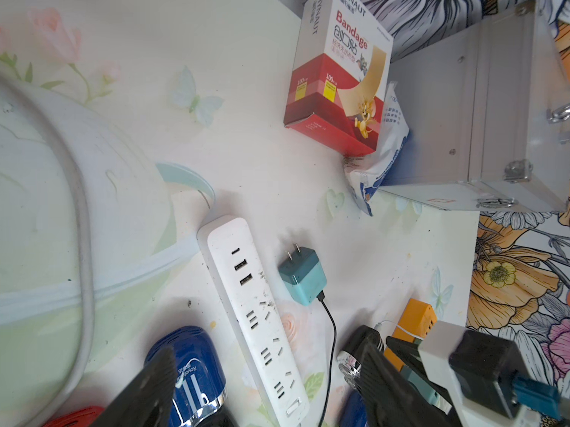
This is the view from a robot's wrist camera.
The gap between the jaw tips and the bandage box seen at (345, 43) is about 27.9 cm.
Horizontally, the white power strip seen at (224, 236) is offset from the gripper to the left.
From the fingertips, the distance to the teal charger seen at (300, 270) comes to 17.5 cm.
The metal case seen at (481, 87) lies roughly 31.6 cm from the fingertips.
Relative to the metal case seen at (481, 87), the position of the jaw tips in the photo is lower.
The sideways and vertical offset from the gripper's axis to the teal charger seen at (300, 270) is 3.1 cm right and 7.8 cm down.
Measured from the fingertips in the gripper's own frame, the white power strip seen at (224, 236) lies 3.9 cm left, 2.0 cm down and 12.2 cm forward.
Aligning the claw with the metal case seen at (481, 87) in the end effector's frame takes 21.1 cm right and 8.4 cm up.
